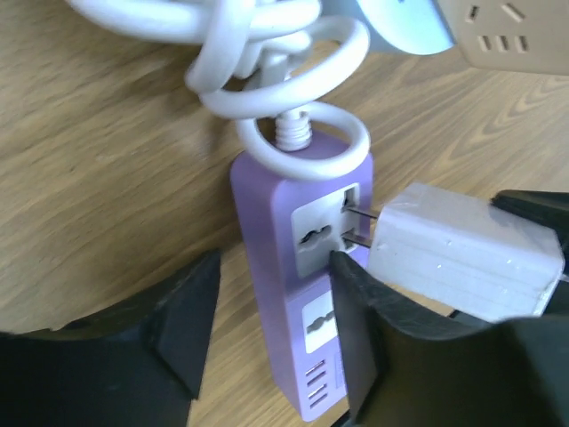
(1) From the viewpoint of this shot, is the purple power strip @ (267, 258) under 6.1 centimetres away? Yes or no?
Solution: no
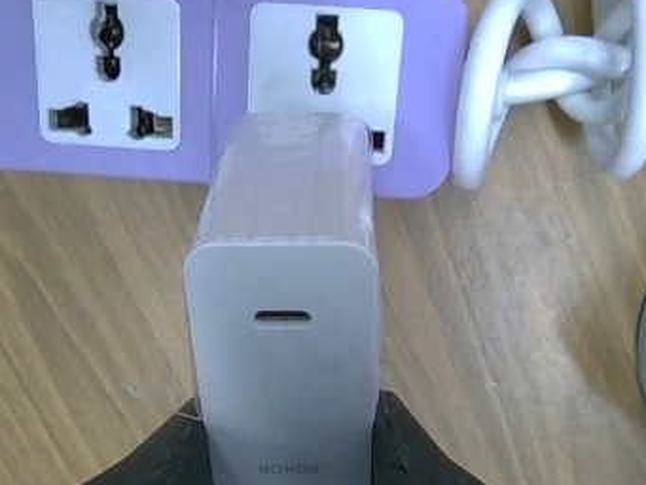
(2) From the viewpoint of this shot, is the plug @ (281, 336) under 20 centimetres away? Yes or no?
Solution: yes
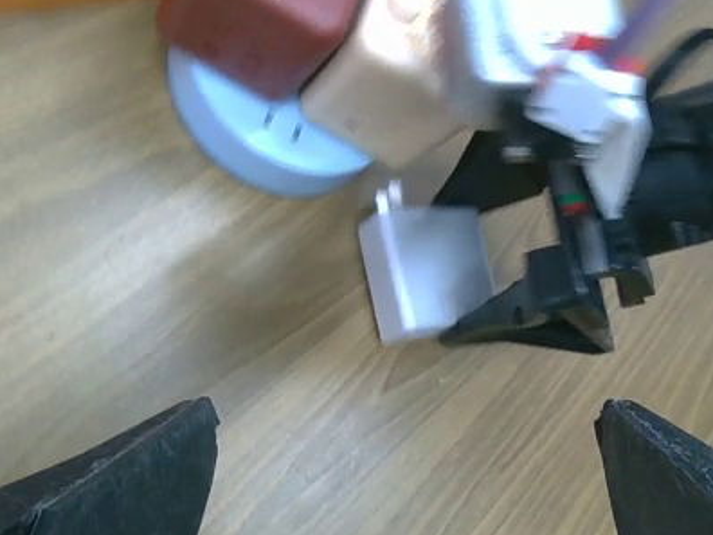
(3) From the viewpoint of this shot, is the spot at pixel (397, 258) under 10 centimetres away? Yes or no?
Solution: no
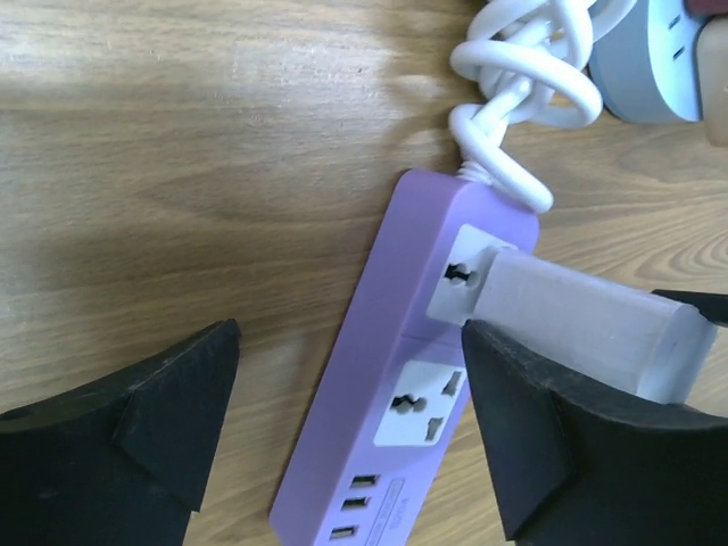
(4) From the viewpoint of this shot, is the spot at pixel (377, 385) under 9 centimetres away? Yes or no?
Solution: no
